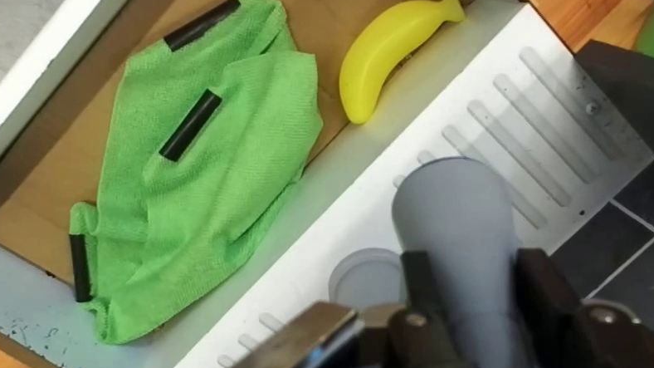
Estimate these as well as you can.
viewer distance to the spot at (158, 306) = 38.5 centimeters
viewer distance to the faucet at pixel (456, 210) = 17.2 centimeters
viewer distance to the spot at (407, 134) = 31.9 centimeters
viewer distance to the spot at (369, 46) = 37.8 centimeters
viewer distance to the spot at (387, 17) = 37.6 centimeters
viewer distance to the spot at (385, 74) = 38.7 centimeters
